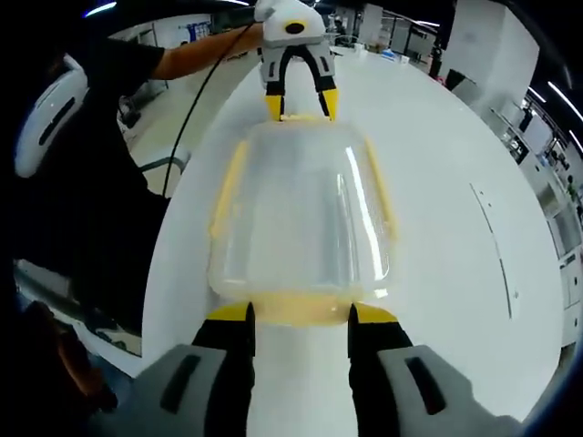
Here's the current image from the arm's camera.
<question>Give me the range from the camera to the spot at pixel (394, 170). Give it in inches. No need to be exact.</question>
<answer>About 11 in</answer>
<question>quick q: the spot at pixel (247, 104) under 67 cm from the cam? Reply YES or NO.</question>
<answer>YES</answer>
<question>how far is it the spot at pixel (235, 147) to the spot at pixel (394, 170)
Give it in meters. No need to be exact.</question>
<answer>About 0.28 m</answer>
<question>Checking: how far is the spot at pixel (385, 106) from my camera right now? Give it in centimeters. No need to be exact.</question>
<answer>About 44 cm</answer>
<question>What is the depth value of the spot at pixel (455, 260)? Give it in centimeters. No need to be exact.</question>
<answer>About 21 cm</answer>
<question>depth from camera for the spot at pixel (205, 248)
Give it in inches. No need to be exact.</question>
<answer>About 9 in</answer>
